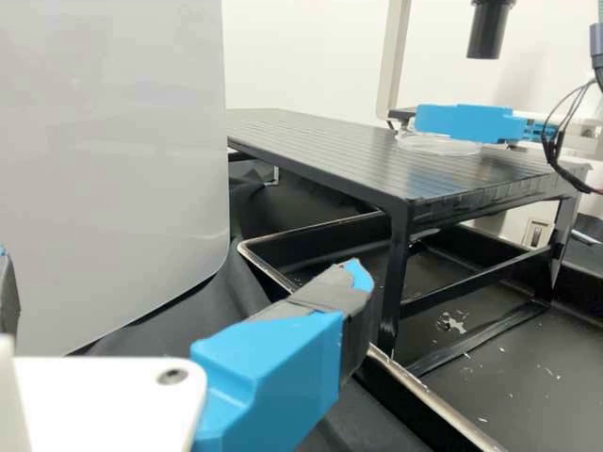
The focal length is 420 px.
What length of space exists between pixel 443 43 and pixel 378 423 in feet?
2.54

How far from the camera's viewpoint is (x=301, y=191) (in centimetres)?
77.7

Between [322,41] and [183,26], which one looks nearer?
[183,26]

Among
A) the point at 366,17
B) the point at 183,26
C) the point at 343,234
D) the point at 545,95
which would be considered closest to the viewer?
the point at 183,26

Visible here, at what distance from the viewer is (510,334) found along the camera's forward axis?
1.276 feet

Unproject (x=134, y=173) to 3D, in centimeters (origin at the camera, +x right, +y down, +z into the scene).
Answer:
(-13.0, -4.3, 33.5)

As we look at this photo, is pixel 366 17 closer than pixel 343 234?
No

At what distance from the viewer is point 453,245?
54.0 centimetres

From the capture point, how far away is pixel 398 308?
288 millimetres

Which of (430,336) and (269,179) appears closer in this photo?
(430,336)

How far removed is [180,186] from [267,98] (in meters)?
0.79

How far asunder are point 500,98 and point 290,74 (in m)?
0.52

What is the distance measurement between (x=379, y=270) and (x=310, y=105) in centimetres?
69.4

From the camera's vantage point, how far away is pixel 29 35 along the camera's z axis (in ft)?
0.84

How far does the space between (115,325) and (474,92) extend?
0.73 meters

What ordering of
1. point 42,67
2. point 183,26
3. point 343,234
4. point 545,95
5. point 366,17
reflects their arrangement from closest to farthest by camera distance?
1. point 42,67
2. point 183,26
3. point 343,234
4. point 545,95
5. point 366,17

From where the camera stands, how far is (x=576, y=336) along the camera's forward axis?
391 millimetres

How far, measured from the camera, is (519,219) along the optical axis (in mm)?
577

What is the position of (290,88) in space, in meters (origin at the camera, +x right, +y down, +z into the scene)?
(-0.022, -0.357, 1.086)

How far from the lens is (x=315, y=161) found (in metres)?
0.36

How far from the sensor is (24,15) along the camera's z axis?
25.1cm

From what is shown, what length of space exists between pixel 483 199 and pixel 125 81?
0.27 m

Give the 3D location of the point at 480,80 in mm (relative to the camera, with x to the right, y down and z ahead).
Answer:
(332, -271, 784)
